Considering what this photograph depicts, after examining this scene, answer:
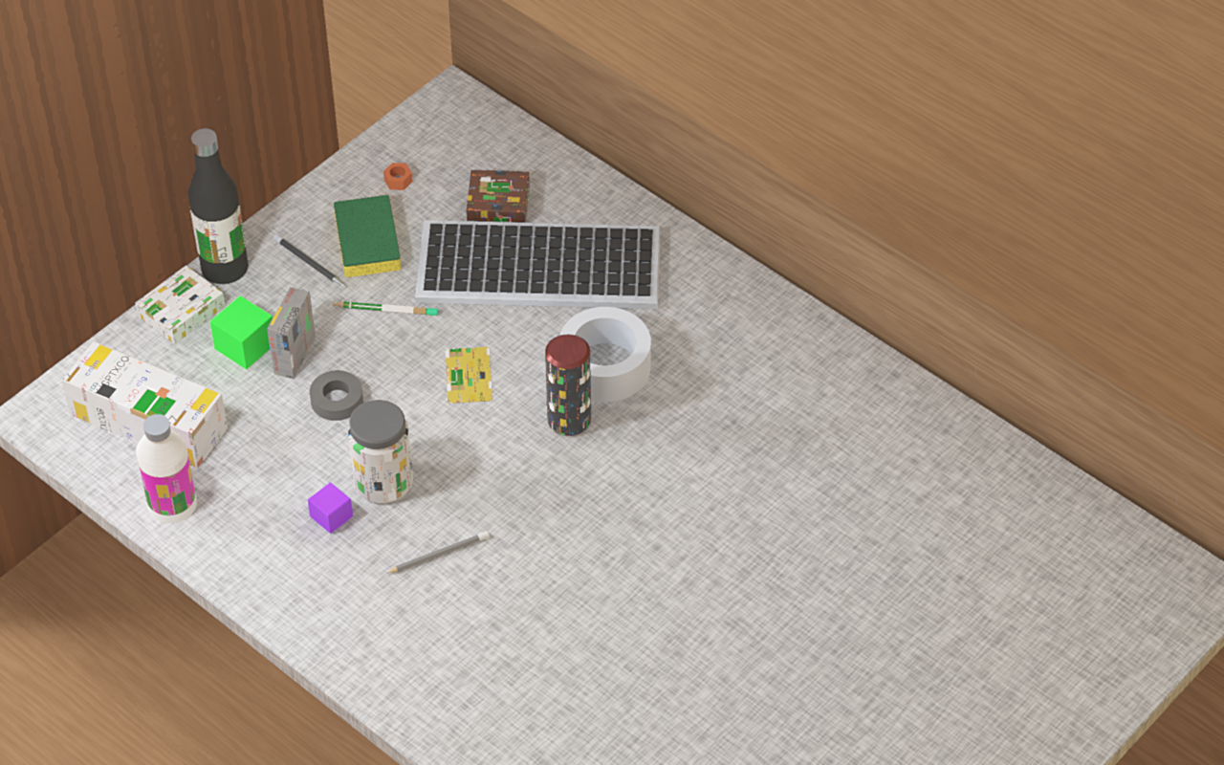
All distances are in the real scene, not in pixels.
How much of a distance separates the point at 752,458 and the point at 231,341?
64.6 centimetres

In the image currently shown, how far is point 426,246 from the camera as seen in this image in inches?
142.73

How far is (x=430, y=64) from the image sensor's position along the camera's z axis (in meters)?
4.820

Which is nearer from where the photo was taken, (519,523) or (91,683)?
(519,523)

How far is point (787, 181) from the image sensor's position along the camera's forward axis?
3.526 m

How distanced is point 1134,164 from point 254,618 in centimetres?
196.8

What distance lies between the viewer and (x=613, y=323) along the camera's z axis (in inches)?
138.19

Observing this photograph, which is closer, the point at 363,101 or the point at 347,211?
the point at 347,211

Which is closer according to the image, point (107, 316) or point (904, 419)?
point (904, 419)

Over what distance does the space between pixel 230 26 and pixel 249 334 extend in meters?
0.585

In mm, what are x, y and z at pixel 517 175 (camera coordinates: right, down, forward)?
(-120, -265, 3685)

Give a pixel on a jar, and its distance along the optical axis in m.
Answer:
(380,451), 3.307 m

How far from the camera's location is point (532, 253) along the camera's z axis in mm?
3617

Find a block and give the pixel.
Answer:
(330, 508)

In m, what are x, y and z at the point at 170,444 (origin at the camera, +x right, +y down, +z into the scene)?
(-0.503, 0.070, 3.283)

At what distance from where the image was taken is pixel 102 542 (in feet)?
13.751

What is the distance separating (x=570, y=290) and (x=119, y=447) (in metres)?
0.585

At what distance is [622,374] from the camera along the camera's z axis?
344.8 centimetres

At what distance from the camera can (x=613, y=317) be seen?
3.503 meters
